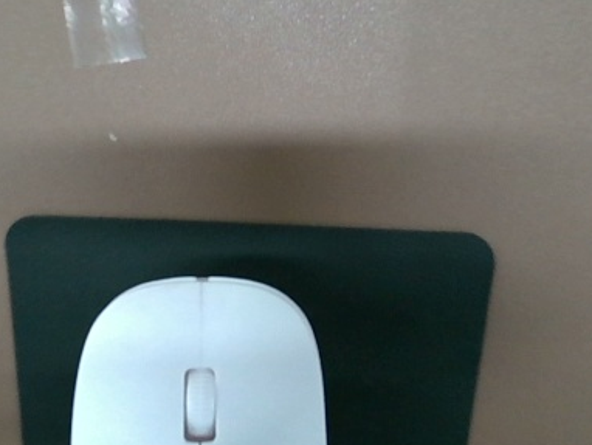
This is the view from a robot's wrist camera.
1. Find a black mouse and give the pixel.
no black mouse in this image
